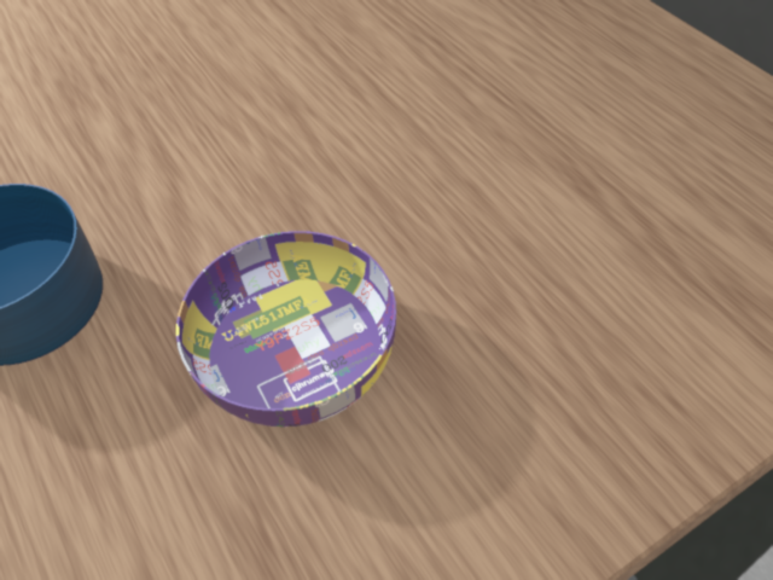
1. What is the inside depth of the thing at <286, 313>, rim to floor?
3.1 cm
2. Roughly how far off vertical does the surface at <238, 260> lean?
5 deg
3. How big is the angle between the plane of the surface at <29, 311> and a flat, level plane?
90 deg
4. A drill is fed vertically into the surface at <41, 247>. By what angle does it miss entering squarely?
1 deg
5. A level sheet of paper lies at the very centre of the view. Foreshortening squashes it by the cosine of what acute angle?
38 deg
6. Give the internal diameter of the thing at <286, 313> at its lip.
11.0 cm
